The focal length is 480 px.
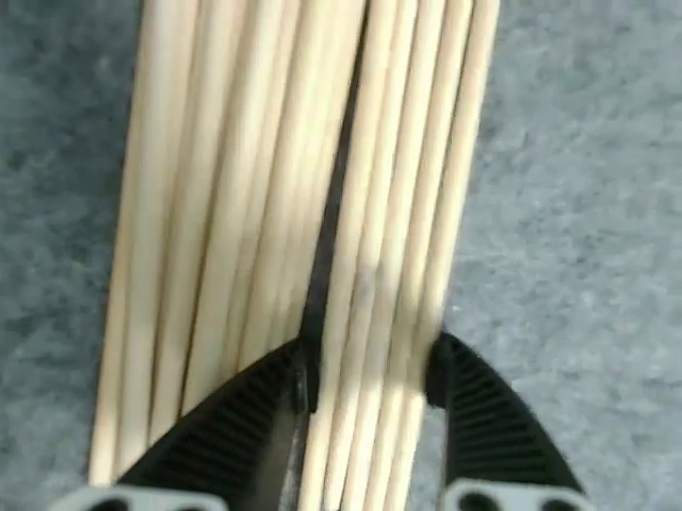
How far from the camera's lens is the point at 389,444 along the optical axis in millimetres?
119

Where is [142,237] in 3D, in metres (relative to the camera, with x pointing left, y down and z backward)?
(0.047, -0.004, -0.105)

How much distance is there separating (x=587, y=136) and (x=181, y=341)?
0.354ft

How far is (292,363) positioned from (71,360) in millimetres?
54

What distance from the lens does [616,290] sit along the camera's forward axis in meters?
0.123

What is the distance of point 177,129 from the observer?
0.104 metres

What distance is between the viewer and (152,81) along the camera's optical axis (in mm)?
102

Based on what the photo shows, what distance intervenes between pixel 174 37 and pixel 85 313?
0.218ft

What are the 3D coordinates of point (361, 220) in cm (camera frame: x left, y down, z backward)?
(-0.1, -0.8, -11.0)

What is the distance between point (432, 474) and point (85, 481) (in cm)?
8.7

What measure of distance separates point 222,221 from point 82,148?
0.123 feet

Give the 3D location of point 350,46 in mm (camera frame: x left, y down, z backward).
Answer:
(1, -46, -106)

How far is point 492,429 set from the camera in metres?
0.090

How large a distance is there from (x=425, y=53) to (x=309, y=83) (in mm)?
26

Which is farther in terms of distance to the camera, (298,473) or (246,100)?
(298,473)

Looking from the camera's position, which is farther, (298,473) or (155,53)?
(298,473)

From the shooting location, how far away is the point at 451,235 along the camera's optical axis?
0.114 meters

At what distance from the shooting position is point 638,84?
116 millimetres

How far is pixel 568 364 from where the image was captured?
0.407 ft

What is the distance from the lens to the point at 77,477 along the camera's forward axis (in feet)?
0.392
